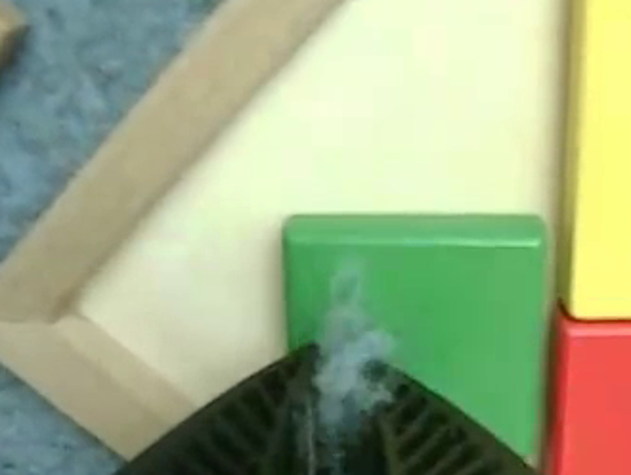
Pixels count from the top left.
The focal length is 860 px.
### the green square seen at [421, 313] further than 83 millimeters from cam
yes

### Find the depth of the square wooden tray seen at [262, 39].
about 107 millimeters

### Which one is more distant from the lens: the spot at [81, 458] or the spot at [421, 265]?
the spot at [81, 458]

